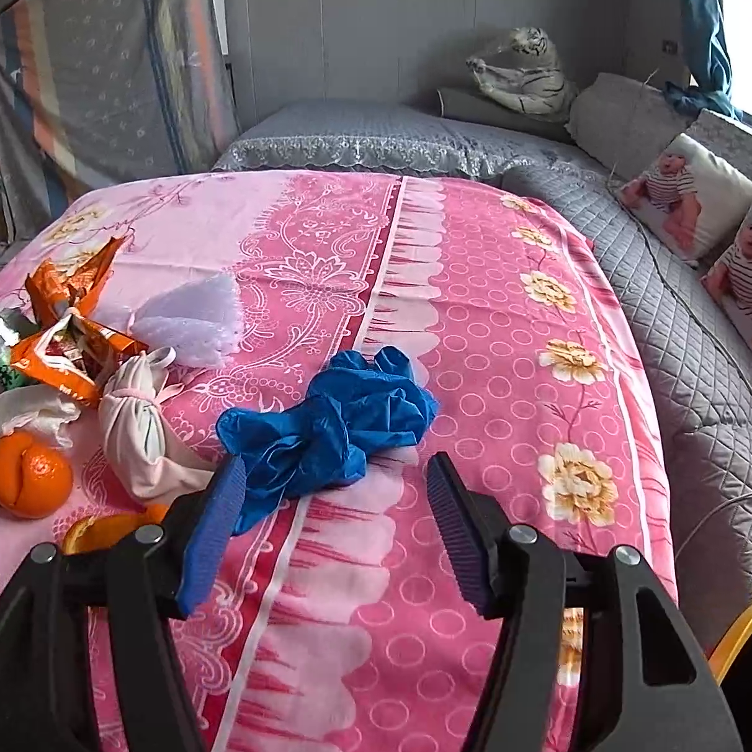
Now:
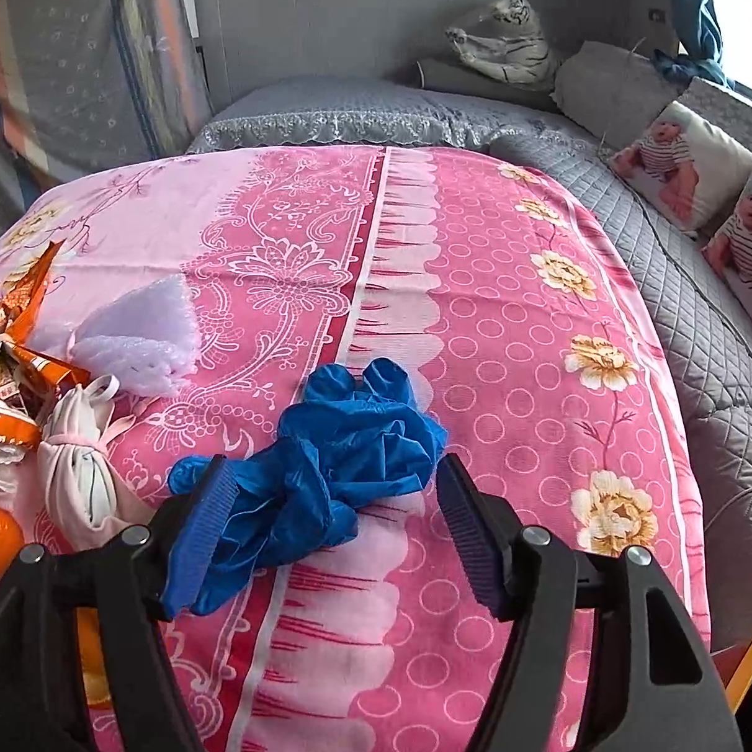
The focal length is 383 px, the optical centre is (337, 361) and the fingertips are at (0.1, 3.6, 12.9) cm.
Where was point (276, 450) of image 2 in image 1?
[306, 405]
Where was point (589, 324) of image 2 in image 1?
[565, 331]
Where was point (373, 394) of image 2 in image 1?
[381, 371]
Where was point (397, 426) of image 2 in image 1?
[400, 392]
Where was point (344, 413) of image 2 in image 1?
[360, 378]
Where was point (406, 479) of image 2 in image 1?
[405, 434]
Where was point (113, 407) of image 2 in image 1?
[167, 374]
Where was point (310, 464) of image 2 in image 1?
[335, 411]
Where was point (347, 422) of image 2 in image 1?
[362, 386]
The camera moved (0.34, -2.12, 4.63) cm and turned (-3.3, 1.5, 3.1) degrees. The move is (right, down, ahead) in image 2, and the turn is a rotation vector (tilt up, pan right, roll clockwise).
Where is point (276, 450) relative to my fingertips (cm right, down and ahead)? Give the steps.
Match in image 1: (306, 405)
Lens distortion: small
With the camera's turn undone = (306, 405) rotated by (3.3, -1.5, -3.1) degrees = (298, 385)
Shift in y = 385 - 450 = -65 px
Pixels from centre = 385 - 361 = 24 px
Depth = (focal length * move down - pixels from centre * move ahead) / shift = (383 * (-2.12) - 24 * 4.63) / (-65) = (-811.96 - 111.12) / (-65) = -923.08 / (-65) = 14.2 cm
Right of the camera = (x - centre x) * depth / focal length = (276 - 337) * 14.2 / 383 = -2.3 cm
Down from the camera = (y - centre y) * depth / focal length = (450 - 361) * 14.2 / 383 = 3.3 cm
Offset = (right, down, depth) - fingertips = (-2.3, 3.3, 14.2) - (0.1, 3.6, 12.9) = (-2.4, -0.3, 1.3) cm
Would the fingertips close on that exact spot? maybe
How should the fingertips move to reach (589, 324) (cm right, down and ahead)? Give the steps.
Match in image 1: (565, 331)
Lens distortion: too large to triangulate
Depth by eye: about 19.3 cm
Right of the camera: about 15.2 cm
Down from the camera: about -2.2 cm
Offset = (right, down, depth) - fingertips = (15.2, -2.2, 19.3) - (0.1, 3.6, 12.9) = (15.1, -5.8, 6.4) cm
Would the fingertips close on that exact spot? no
